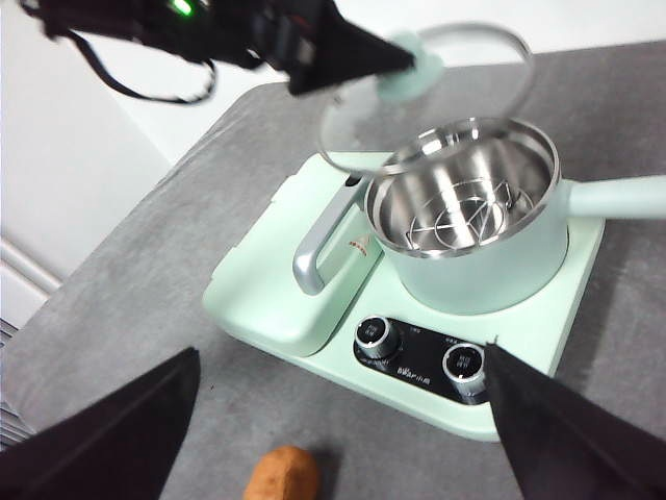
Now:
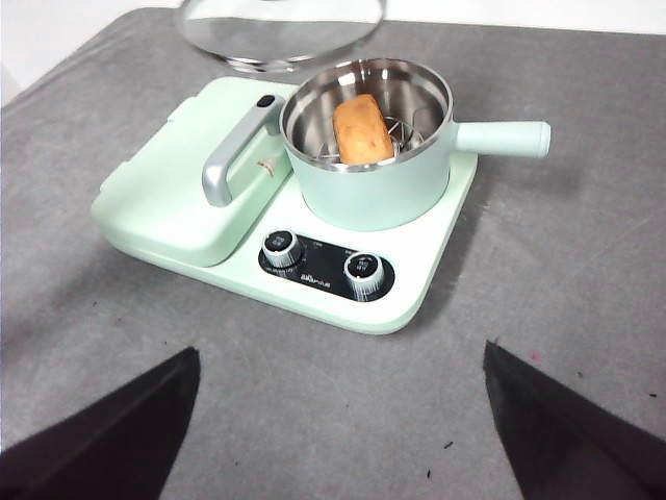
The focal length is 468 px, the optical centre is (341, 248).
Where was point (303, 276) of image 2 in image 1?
[400, 369]
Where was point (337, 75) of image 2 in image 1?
[421, 145]
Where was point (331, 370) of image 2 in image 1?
[440, 478]
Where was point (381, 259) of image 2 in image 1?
[485, 354]
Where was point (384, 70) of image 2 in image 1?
[474, 130]
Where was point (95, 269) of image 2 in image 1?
[213, 350]
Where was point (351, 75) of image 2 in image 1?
[436, 142]
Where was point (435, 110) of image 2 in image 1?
[541, 168]
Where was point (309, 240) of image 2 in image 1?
[406, 325]
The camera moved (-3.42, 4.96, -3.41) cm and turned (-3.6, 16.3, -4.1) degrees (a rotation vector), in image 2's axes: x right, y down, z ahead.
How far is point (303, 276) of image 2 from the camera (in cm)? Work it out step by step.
In image 1: (400, 369)
Lens distortion: small
Without the rotation = (400, 369) rotated by (3.6, -16.3, 4.1) degrees = (258, 338)
Shift in y = 338 - 276 = 62 px
Pixels from centre = 338 - 248 = 90 px
Depth = (focal length · move down - pixels from centre · move ahead) / shift = (468 · 4.96 - 90 · (-3.41)) / 62 = (2321.28 - (-306.9)) / 62 = 2628.18 / 62 = 42.4 cm
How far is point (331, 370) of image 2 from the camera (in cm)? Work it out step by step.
In image 1: (440, 478)
Lens distortion: small
Without the rotation = (440, 478) rotated by (3.6, -16.3, 4.1) degrees = (290, 441)
Shift in y = 441 - 370 = 71 px
Pixels from centre = 441 - 248 = 193 px
Depth = (focal length · move down - pixels from centre · move ahead) / shift = (468 · 4.96 - 193 · (-3.41)) / 71 = (2321.28 - (-658.13)) / 71 = 2979.41 / 71 = 42.0 cm
